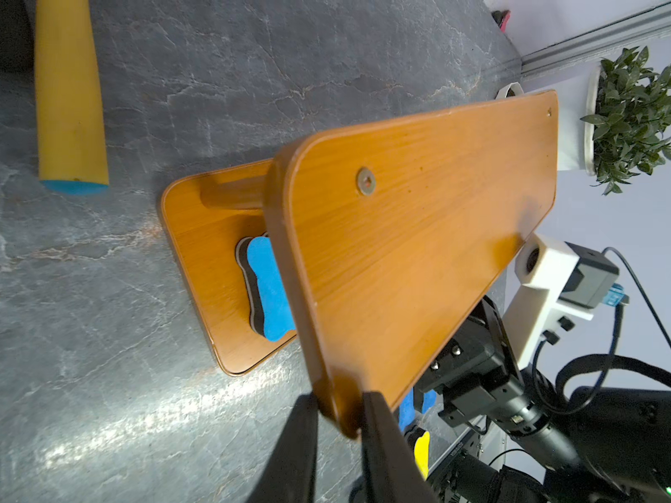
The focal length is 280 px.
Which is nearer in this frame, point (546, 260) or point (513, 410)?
point (546, 260)

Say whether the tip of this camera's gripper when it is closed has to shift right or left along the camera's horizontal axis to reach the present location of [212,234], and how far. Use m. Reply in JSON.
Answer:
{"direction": "left", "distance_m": 0.082}

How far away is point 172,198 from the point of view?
0.17 metres

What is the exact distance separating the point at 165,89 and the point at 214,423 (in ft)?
0.70

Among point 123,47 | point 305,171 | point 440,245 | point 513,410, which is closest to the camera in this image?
point 305,171

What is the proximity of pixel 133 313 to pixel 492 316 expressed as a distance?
23.8 centimetres

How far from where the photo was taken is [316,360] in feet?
0.26

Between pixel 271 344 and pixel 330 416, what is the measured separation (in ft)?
0.51

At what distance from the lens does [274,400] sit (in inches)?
9.42

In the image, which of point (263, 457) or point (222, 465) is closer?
point (222, 465)

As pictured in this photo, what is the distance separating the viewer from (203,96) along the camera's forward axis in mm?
184

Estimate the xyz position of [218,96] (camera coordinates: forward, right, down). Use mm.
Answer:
(190, -80, -99)

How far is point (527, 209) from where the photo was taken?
0.20m

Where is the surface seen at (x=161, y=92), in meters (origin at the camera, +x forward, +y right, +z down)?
(0.168, -0.105, -0.090)

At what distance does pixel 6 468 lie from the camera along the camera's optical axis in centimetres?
13.8

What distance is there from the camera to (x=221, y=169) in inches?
7.56

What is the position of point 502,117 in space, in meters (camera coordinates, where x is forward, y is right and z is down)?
(0.162, 0.096, -0.072)

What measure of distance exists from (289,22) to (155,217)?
17.5 cm

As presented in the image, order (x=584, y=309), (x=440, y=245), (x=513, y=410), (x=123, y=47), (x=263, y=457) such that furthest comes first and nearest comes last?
(x=263, y=457), (x=513, y=410), (x=584, y=309), (x=123, y=47), (x=440, y=245)

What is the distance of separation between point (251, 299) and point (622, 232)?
28.50 inches

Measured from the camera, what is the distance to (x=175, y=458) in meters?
0.19

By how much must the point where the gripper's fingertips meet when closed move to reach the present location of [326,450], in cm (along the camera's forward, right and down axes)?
(18.9, -0.9, 13.7)

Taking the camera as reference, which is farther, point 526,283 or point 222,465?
point 222,465

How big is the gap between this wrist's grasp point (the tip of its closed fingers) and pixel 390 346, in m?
0.03

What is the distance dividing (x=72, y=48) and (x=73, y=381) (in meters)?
0.15

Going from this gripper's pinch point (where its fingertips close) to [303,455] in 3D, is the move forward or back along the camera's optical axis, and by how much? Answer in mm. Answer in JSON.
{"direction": "back", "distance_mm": 26}

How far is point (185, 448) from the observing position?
0.19 metres
